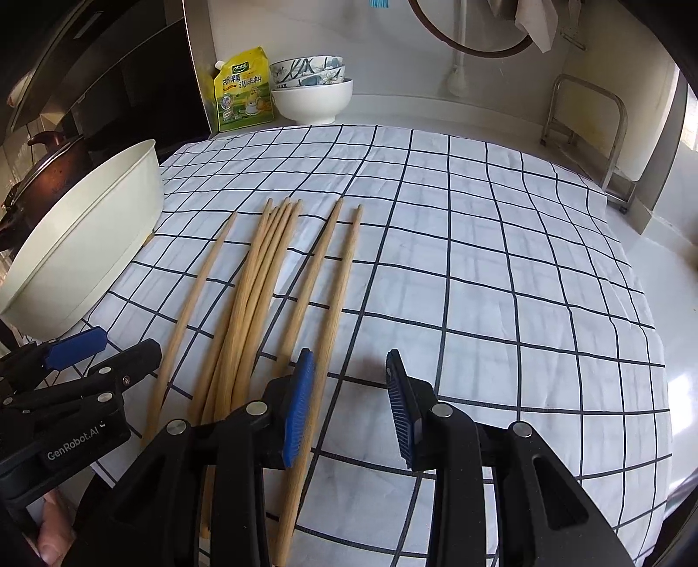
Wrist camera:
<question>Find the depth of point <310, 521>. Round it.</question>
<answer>I'd estimate 8 cm.</answer>
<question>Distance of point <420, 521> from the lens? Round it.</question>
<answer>Around 8 cm.</answer>
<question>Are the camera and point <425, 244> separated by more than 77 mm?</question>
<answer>yes</answer>
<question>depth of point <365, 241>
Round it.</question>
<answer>19 cm, roughly.</answer>
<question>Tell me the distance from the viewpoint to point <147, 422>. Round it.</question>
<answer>Roughly 11 cm.</answer>
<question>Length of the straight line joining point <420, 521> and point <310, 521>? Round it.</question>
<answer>Roughly 5 cm.</answer>
